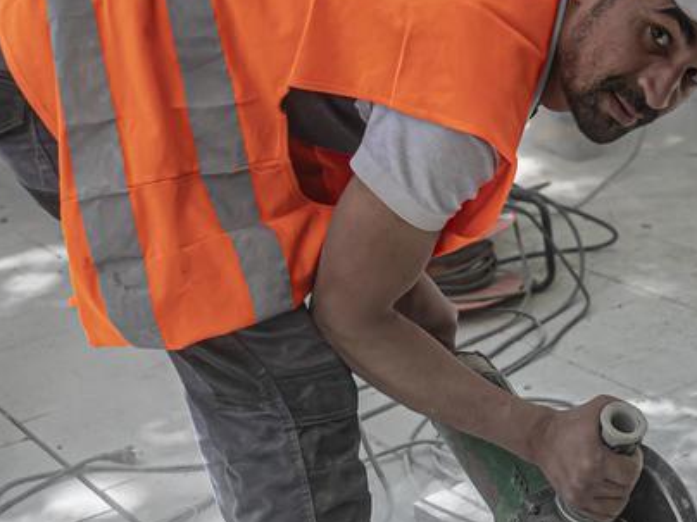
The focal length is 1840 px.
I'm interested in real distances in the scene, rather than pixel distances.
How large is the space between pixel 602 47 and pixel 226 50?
21.0 inches

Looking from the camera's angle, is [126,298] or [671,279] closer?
[126,298]

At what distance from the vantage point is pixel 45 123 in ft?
9.48

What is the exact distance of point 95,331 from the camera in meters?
2.94

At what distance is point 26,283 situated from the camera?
19.0 ft

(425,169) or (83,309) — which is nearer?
(425,169)

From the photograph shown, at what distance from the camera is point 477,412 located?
2.67 m

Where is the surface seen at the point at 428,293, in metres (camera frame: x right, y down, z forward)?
(0.14, 0.06, 3.24)

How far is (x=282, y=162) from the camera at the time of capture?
8.74 feet

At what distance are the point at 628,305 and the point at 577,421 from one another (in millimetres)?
2512

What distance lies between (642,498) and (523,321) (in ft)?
7.39

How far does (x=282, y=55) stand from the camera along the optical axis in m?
2.62

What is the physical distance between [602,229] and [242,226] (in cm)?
312

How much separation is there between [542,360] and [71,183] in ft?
7.39

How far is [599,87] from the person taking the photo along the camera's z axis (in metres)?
2.60

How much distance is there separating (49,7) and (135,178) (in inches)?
11.2

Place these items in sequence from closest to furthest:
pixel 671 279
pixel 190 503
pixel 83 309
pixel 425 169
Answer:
pixel 425 169
pixel 83 309
pixel 190 503
pixel 671 279

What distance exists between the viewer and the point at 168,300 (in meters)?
2.72

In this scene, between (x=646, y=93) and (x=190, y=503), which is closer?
(x=646, y=93)

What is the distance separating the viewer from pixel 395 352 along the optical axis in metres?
2.64

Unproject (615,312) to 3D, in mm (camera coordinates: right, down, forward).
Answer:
(734, 144, 5040)

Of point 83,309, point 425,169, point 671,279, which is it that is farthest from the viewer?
point 671,279

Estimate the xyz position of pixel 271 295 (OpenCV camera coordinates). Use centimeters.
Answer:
(-11, 5, 271)
